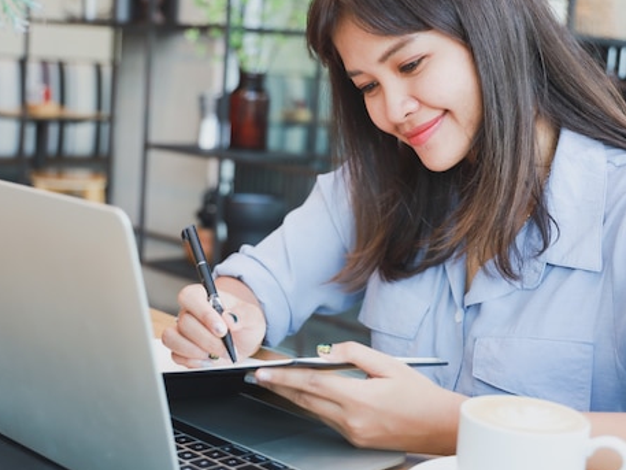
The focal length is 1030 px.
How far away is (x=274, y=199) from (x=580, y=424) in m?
3.01

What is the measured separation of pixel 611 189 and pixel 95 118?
440 centimetres

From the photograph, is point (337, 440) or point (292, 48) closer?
point (337, 440)

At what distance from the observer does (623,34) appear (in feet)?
9.57

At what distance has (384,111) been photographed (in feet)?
4.00

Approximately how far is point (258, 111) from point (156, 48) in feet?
3.98

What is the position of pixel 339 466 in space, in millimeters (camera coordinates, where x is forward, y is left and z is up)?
(861, -22, -192)

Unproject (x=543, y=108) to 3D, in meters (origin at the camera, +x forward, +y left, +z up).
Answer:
(1.23, -0.27, 0.15)

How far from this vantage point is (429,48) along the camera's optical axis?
115cm

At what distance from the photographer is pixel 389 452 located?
91 centimetres

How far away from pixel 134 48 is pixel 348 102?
3.62m

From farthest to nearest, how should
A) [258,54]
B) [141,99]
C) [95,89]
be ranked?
[95,89]
[141,99]
[258,54]

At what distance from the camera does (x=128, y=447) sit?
0.74 metres

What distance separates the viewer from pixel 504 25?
45.7 inches

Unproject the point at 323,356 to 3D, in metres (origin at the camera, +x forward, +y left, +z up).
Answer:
(0.89, -0.01, -0.11)

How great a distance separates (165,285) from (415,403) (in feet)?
11.3

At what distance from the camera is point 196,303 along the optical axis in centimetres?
114

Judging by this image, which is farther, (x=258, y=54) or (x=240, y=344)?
(x=258, y=54)

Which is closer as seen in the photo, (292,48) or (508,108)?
(508,108)

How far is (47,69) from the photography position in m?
5.76

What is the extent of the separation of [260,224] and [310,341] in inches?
17.2

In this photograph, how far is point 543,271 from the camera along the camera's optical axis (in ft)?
3.87

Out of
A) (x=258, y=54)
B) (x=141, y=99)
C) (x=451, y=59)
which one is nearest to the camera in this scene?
(x=451, y=59)
